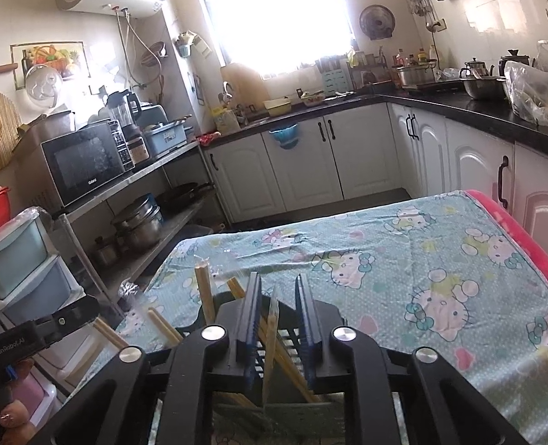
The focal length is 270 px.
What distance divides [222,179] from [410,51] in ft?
5.84

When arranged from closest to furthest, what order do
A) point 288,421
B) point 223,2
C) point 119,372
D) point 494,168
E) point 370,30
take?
point 119,372 < point 288,421 < point 494,168 < point 370,30 < point 223,2

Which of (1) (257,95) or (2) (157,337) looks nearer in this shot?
(2) (157,337)

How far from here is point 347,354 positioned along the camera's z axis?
69mm

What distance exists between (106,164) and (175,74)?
3.942ft

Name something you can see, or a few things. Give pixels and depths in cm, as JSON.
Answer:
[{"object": "dark slotted utensil holder", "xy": [302, 405], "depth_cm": 15.8}]

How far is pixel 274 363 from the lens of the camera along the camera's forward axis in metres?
0.20

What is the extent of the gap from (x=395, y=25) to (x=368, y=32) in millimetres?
248

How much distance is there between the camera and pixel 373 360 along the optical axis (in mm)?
63

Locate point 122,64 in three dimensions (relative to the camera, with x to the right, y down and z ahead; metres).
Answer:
(-1.109, -1.138, 1.483)

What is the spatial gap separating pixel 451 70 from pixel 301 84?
117.6 cm

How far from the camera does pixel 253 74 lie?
198.7 centimetres

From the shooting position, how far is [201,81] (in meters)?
2.05

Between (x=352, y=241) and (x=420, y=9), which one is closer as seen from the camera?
(x=352, y=241)

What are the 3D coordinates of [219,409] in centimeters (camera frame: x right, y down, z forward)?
(-4.7, 15.9, 18.5)

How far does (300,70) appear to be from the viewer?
1.92 metres

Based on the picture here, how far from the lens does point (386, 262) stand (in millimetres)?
422

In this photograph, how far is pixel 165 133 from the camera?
1472mm
